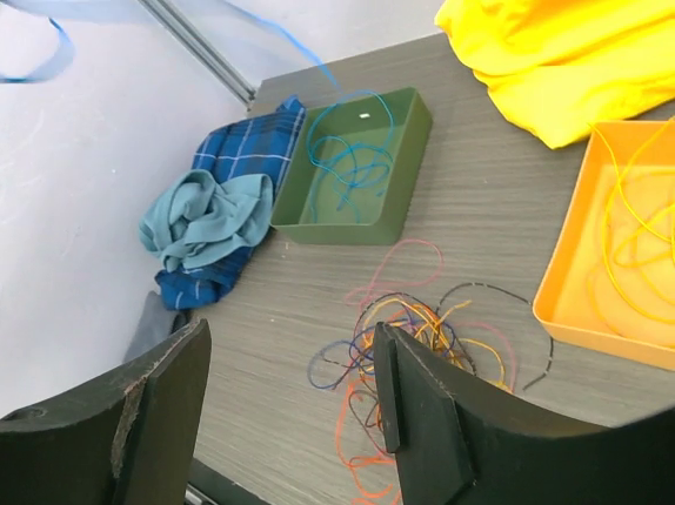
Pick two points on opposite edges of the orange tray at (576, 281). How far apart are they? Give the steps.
Physical size ≈ 20.9 cm
Edge pixels: (603, 122), (603, 351)
Apparent size = 351 − 122 = 229 px
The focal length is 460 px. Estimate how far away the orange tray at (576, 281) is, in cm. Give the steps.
Distance = focal length × physical size ÷ apparent size = 460 × 20.9 ÷ 229 = 42.0 cm
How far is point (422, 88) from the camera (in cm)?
66.3
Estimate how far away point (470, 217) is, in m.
0.534
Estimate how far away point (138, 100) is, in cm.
82.5
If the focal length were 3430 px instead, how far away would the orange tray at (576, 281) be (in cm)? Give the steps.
Distance = focal length × physical size ÷ apparent size = 3430 × 20.9 ÷ 229 = 313.0 cm
